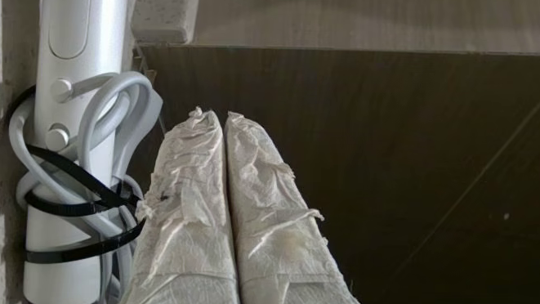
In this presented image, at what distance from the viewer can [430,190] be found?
57.6cm

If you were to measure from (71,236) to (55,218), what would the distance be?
0.41 inches

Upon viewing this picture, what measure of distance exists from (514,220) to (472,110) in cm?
23.2

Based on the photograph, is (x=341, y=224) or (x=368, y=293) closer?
(x=341, y=224)

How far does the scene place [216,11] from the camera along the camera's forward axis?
400 millimetres

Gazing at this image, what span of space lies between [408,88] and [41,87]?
0.30 m

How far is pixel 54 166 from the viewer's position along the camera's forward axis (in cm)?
20.4

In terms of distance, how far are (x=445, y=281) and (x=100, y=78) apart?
2.418 feet

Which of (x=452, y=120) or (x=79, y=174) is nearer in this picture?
(x=79, y=174)

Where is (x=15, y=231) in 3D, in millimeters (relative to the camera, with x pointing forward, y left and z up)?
(228, 118, -37)

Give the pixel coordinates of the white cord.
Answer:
(64, 190)

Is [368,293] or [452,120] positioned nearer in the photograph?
[452,120]

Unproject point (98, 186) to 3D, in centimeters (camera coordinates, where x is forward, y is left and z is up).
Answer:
(20.3, 6.9, -1.4)

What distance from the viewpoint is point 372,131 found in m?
0.49

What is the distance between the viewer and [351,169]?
548mm

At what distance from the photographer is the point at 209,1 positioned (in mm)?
404

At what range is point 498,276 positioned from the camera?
793mm

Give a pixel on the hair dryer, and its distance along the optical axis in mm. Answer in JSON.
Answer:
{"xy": [75, 113], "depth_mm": 207}

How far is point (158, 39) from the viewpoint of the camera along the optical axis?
38.8cm
